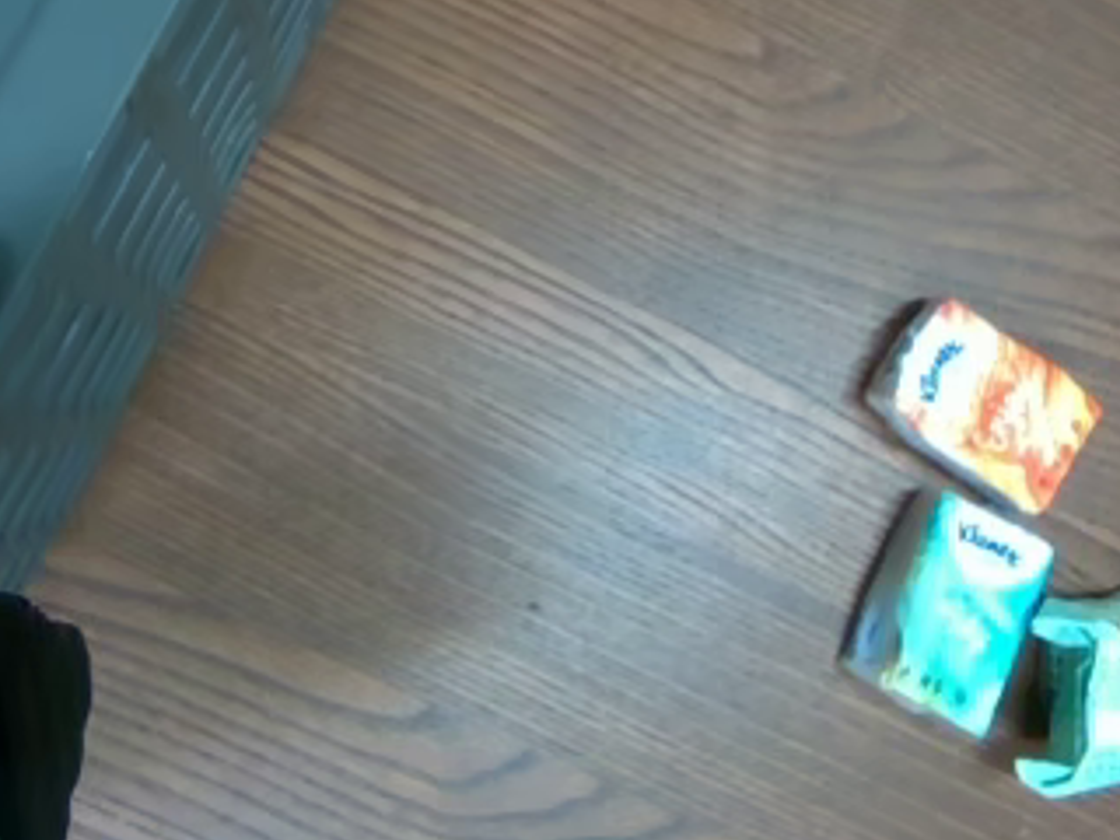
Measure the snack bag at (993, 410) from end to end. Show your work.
Real span ≈ 7.6 cm
Endpoints: (898, 347), (1070, 462)
Span in the image = √((1070 - 898)² + (462 - 347)²) = 207 px
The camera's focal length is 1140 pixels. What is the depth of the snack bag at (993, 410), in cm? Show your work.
Distance = focal length · real span / span in the image = 1140 · 7.6 / 207 = 41.9 cm
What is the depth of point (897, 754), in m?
0.43
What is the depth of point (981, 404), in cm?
42.2
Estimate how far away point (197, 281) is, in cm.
41.2
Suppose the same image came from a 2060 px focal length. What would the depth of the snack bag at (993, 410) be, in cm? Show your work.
Distance = focal length · real span / span in the image = 2060 · 7.6 / 207 = 75.6 cm
